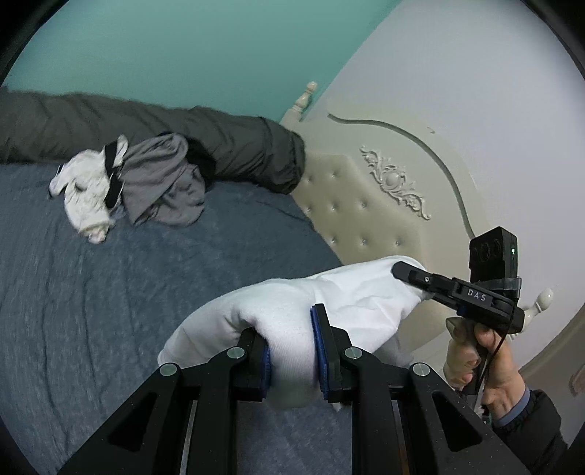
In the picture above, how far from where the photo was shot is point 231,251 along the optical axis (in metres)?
0.661

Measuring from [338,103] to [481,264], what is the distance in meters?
0.935

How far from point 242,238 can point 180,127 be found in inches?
19.02

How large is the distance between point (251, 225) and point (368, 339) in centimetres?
67.7

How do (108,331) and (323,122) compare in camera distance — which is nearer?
(108,331)

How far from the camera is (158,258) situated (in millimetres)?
498

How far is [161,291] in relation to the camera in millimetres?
449

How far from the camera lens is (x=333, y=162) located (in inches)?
34.53

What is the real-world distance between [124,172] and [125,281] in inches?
12.62

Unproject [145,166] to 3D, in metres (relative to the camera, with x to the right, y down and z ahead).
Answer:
(-0.411, -0.245, 0.518)

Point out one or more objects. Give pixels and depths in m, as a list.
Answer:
- dark rolled duvet (219, 145): 0.771 m
- cream headboard (366, 197): 0.783 m
- white garment (293, 322): 0.102 m
- crumpled grey garment (161, 182): 0.553 m
- blue bed (110, 292): 0.363 m

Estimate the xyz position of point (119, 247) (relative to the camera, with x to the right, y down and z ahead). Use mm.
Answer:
(-417, -16, 444)

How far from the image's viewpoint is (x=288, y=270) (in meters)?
0.717

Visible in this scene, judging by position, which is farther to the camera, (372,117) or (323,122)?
(323,122)

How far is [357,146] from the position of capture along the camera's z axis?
0.803 meters

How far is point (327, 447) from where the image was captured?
0.347 m

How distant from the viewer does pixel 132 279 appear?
41.9cm

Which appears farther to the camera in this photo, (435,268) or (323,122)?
(323,122)
